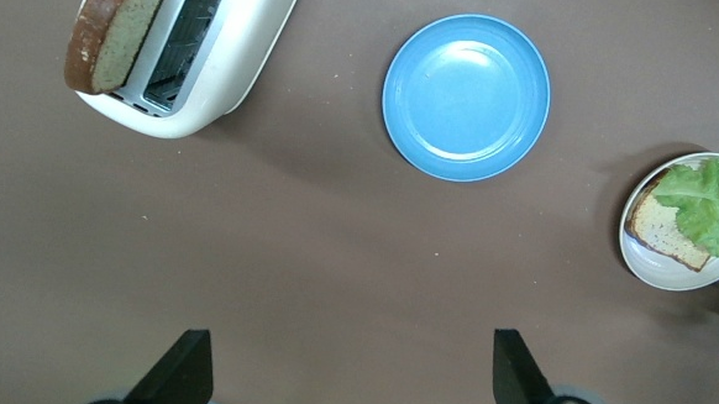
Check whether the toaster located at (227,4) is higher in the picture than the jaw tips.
yes
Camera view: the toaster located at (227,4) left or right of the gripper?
left
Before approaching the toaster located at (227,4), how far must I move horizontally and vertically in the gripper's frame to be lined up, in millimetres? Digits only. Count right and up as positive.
[-118, 168]
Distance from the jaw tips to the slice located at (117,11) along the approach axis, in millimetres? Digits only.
172
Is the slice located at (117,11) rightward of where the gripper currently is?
no
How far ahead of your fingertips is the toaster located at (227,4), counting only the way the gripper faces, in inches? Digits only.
9
